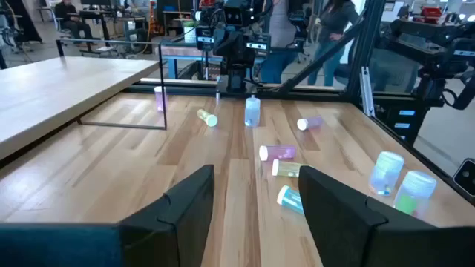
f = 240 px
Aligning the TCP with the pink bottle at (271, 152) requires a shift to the right.
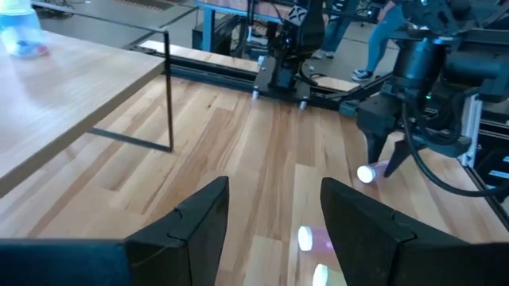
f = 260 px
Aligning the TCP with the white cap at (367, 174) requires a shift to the right.
